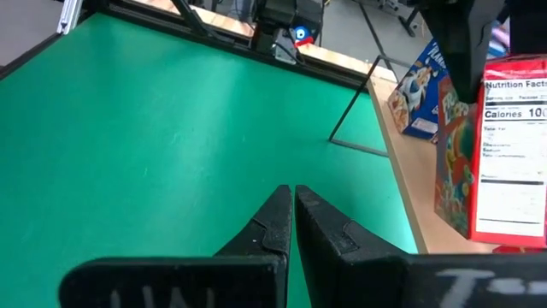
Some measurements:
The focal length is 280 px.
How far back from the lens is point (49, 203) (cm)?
31.1 centimeters.

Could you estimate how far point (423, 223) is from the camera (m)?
0.252 meters.

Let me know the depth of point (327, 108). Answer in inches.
23.7 inches.

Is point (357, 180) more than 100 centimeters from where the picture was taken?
No.

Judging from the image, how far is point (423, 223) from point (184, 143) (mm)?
332 millimeters.

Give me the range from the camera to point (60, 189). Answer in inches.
12.7 inches.

